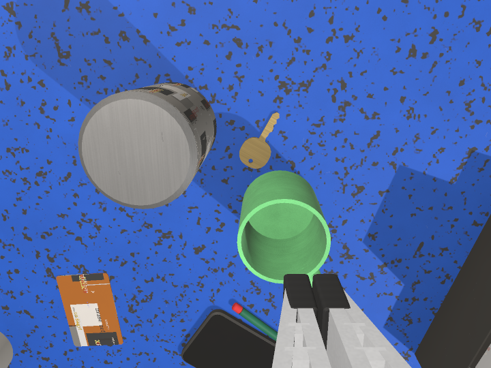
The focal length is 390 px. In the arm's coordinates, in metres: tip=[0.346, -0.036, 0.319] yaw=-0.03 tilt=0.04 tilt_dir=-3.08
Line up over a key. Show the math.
Key: at (258, 146)
Where the gripper would land: (277, 136)
Gap right in the image ≈ -0.017 m
Gap up in the image ≈ -0.009 m
Image right, in the arm's axes = (cos(yaw), sin(yaw)) = (cos(-0.03), sin(-0.03)) = (1.000, -0.030)
Image up, in the arm's axes = (-sin(yaw), cos(yaw)) = (0.030, 1.000)
Move = gap right × image right + gap up × image up = -0.017 × (1.000, -0.030) + (-0.009) × (0.030, 1.000) = (-0.017, -0.008) m
New position = tip + move = (0.346, -0.036) + (-0.017, -0.008) = (0.329, -0.044) m
Distance to move = √((-0.017)² + (-0.008)²) = 0.019 m
Already lined up (within 0.02 m)? 0.019 < 0.02, so yes
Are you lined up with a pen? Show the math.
Pen: at (255, 321)
Where the gripper would land: (277, 136)
Gap right in the image ≈ -0.018 m
Gap up in the image ≈ -0.186 m
Image right, in the arm's axes = (cos(yaw), sin(yaw)) = (cos(-0.03), sin(-0.03)) = (1.000, -0.030)
Image up, in the arm's axes = (-sin(yaw), cos(yaw)) = (0.030, 1.000)
Move = gap right × image right + gap up × image up = -0.018 × (1.000, -0.030) + (-0.186) × (0.030, 1.000) = (-0.024, -0.185) m
New position = tip + move = (0.346, -0.036) + (-0.024, -0.185) = (0.322, -0.221) m
Distance to move = √((-0.024)² + (-0.185)²) = 0.187 m
Lined up (within 0.02 m)? 0.187 ≥ 0.02, so no
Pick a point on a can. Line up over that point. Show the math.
Can: at (146, 143)
Where the gripper would land: (277, 136)
Gap right in the image ≈ -0.083 m
Gap up in the image ≈ 0.016 m
Image right, in the arm's axes = (cos(yaw), sin(yaw)) = (cos(-0.03), sin(-0.03)) = (1.000, -0.030)
Image up, in the arm's axes = (-sin(yaw), cos(yaw)) = (0.030, 1.000)
Move = gap right × image right + gap up × image up = -0.083 × (1.000, -0.030) + 0.016 × (0.030, 1.000) = (-0.083, 0.018) m
New position = tip + move = (0.346, -0.036) + (-0.083, 0.018) = (0.263, -0.018) m
Distance to move = √((-0.083)² + 0.018²) = 0.085 m
Already lined up (within 0.02 m)? 0.085 ≥ 0.02, so no
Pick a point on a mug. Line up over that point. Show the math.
Mug: at (282, 227)
Where the gripper would land: (277, 136)
Gap right in the image ≈ 0.007 m
Gap up in the image ≈ -0.085 m
Image right, in the arm's axes = (cos(yaw), sin(yaw)) = (cos(-0.03), sin(-0.03)) = (1.000, -0.030)
Image up, in the arm's axes = (-sin(yaw), cos(yaw)) = (0.030, 1.000)
Move = gap right × image right + gap up × image up = 0.007 × (1.000, -0.030) + (-0.085) × (0.030, 1.000) = (0.004, -0.085) m
New position = tip + move = (0.346, -0.036) + (0.004, -0.085) = (0.350, -0.121) m
Distance to move = √(0.004² + (-0.085)²) = 0.085 m
Already lined up (within 0.02 m)? 0.085 ≥ 0.02, so no
